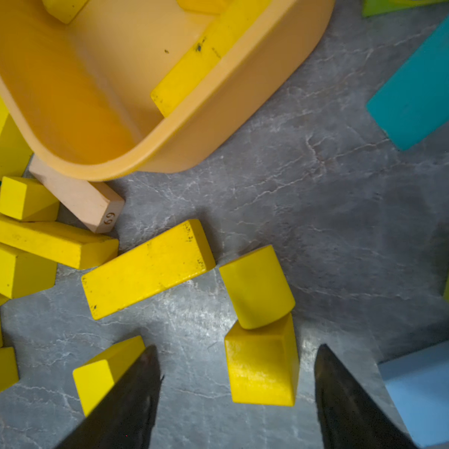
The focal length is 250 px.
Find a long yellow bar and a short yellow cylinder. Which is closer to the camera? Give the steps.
Long yellow bar: at (147, 268), depth ≈ 15.1 cm
Short yellow cylinder: at (256, 288), depth ≈ 11.8 cm
Depths: 11.8 < 15.1
Closer to the camera: short yellow cylinder
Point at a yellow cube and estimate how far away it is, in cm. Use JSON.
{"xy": [262, 365], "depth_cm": 11.5}
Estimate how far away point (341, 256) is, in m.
0.132
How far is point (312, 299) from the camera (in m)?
0.136
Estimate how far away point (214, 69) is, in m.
0.081
